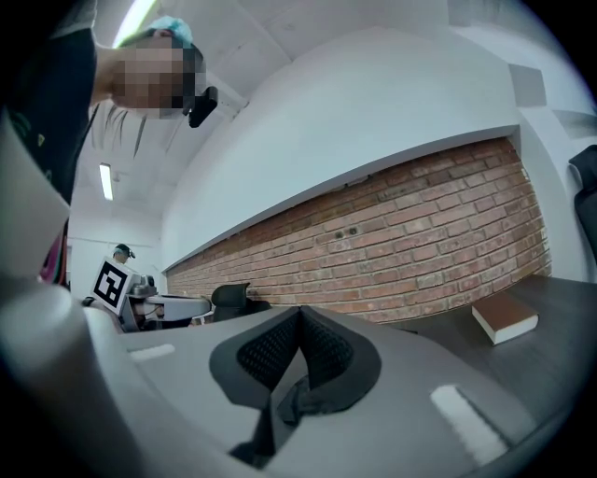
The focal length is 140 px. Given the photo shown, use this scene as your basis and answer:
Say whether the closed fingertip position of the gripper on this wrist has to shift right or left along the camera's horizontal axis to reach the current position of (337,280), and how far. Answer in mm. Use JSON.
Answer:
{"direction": "right", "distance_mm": 186}

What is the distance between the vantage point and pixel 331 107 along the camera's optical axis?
593 mm

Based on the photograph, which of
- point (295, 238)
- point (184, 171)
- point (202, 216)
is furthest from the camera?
point (184, 171)

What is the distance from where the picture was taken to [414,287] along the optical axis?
0.46 metres

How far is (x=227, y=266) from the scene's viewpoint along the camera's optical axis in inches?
44.81

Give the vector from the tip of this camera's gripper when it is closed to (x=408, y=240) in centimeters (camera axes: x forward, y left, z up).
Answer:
(39.4, -45.7, 3.6)

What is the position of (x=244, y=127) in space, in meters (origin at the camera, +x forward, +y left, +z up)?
(1.046, 0.502, 0.993)

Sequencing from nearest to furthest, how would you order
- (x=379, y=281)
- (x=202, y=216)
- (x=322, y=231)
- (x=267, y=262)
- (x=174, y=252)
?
(x=379, y=281) < (x=322, y=231) < (x=267, y=262) < (x=202, y=216) < (x=174, y=252)

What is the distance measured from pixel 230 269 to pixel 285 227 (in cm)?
65.8

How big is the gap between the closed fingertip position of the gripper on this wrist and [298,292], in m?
0.69

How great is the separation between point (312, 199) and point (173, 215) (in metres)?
2.86

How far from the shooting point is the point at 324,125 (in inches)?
23.91

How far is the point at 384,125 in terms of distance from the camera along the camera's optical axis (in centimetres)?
45.2

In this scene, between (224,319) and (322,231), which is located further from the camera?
(224,319)

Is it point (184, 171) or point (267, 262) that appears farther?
point (184, 171)

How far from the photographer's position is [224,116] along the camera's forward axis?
1.19m

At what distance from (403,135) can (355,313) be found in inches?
31.14

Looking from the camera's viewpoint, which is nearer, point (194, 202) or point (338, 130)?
point (338, 130)

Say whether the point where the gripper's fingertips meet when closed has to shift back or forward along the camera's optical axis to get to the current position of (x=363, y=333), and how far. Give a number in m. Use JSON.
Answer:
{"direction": "back", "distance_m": 0.044}

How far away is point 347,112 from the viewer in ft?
1.79

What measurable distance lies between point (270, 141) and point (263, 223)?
55.4 centimetres

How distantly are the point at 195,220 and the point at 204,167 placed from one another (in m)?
0.67

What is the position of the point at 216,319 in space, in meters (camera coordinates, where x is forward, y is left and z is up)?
(0.839, 0.598, -0.602)

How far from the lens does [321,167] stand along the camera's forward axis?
23.51 inches

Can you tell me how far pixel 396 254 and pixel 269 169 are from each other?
2.626ft

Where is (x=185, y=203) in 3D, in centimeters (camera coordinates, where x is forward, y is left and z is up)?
(168.2, 166.6, 48.3)

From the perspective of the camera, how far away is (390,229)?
544mm
